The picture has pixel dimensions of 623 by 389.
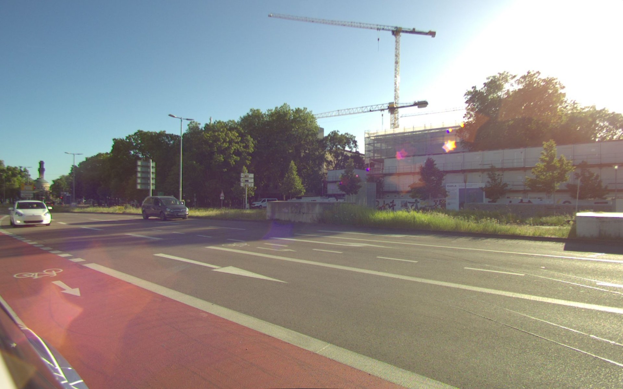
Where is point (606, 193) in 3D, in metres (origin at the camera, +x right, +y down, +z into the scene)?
(31.31, -0.01, 33.81)

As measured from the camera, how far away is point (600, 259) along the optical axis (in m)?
6.94

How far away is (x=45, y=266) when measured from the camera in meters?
7.42

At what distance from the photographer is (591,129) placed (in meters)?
55.1

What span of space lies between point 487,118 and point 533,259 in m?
54.6

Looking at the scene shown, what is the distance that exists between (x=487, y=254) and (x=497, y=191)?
37163 millimetres

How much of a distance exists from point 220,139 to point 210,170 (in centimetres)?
941

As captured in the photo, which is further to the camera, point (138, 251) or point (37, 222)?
point (37, 222)

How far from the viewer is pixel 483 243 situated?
9.79 m

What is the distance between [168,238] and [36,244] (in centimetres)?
423

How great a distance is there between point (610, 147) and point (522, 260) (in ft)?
140

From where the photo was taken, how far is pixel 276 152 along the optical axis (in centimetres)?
7432

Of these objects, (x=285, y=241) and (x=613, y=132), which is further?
(x=613, y=132)

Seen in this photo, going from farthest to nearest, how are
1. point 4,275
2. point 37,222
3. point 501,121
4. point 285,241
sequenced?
1. point 501,121
2. point 37,222
3. point 285,241
4. point 4,275

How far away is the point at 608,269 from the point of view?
6266 mm

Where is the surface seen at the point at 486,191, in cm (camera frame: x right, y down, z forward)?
(2305, -24, 4139)

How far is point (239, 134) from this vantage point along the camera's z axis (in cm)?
6927

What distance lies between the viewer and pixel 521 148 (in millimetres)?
42177

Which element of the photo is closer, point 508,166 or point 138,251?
point 138,251

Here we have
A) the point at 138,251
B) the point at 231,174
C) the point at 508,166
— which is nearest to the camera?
the point at 138,251

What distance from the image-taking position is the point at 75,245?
35.9ft

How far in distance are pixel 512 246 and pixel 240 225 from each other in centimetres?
1282

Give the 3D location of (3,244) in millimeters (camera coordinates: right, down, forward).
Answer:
(-10493, 1741, 11216)
